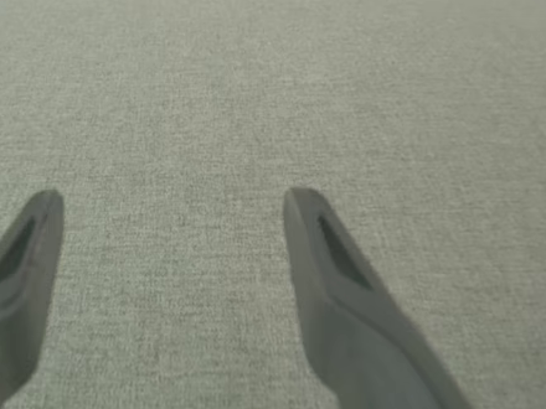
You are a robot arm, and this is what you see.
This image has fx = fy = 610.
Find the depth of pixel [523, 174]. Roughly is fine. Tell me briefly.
The depth of pixel [523, 174] is 10 in.
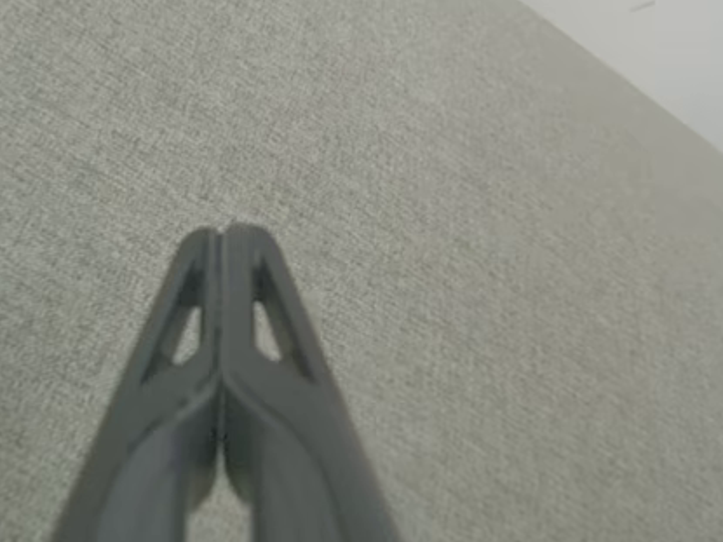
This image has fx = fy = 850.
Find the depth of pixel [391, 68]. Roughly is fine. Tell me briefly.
The depth of pixel [391, 68] is 12 in.
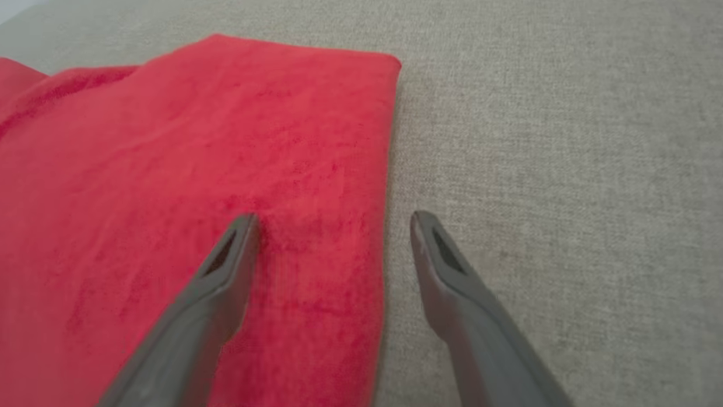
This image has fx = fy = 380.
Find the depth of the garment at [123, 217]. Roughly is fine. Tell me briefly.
The depth of the garment at [123, 217] is 5 in.
